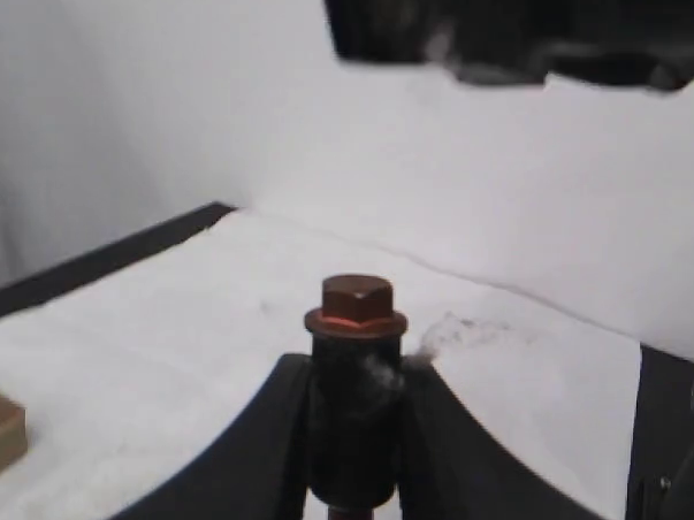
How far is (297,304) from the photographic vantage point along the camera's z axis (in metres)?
0.684

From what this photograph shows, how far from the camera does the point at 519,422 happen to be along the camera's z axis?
53.5 centimetres

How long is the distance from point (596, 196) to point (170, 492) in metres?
0.606

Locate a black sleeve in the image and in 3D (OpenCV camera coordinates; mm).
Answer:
[353, 428], at (1, 30, 104)

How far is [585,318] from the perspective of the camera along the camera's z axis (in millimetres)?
666

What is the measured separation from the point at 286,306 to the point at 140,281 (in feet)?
0.585

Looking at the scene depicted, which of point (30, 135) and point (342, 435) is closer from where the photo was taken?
point (342, 435)

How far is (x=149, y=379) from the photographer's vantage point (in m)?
0.535

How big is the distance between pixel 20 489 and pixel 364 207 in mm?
475

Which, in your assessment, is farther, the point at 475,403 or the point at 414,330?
the point at 414,330

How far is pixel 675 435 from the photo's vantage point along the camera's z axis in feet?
1.744

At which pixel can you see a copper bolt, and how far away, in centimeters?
(356, 303), 10.4 centimeters

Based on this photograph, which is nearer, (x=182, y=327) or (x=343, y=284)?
(x=343, y=284)

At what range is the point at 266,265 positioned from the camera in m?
0.761

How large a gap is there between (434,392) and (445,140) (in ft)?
1.897

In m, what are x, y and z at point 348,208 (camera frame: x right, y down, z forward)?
(0.002, -0.068, 0.754)

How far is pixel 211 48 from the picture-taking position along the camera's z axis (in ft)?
2.431

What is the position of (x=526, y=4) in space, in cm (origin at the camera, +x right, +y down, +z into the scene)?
(3.7, -5.2, 11.5)

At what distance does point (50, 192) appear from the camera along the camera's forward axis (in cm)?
106.8
